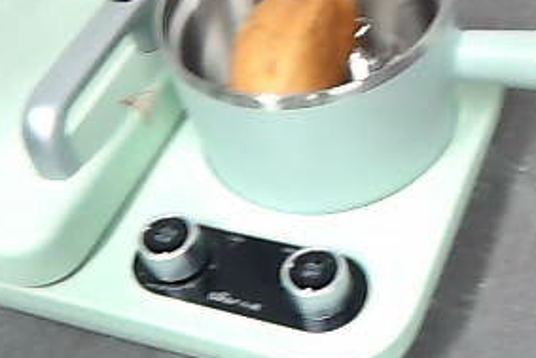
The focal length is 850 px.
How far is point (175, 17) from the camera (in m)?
0.448
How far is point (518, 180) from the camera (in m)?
0.539
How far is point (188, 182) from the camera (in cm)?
49.9
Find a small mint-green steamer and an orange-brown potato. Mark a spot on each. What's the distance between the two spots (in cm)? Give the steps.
Small mint-green steamer: pixel (317, 118), depth ~ 41.2 cm
Orange-brown potato: pixel (292, 35), depth ~ 43.3 cm
Gap in the image plane ~ 4.8 cm
Depth gap = 43.3 - 41.2 = 2.1 cm
Distance = sqrt(gap in the image plane**2 + depth gap**2) = sqrt(4.8**2 + 2.1**2) = 5.2 cm
